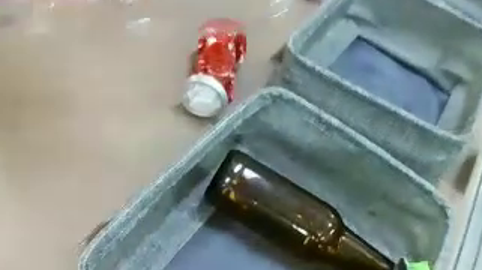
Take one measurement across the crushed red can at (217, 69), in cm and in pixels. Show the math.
Real size: about 4.9 cm
Edges: (191, 62), (236, 74)
Size in pixels = sqrt((236 - 191)^2 + (74 - 62)^2) = 47 px
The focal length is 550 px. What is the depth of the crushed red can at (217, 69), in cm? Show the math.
Distance from the camera = focal length * real size / size in pixels = 550 * 4.9 / 47 = 57.3 cm
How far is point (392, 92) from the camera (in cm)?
69.9
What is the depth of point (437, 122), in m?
0.679
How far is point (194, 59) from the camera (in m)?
0.626
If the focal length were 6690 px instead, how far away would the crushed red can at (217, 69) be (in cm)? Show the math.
Distance from the camera = focal length * real size / size in pixels = 6690 * 4.9 / 47 = 697.5 cm
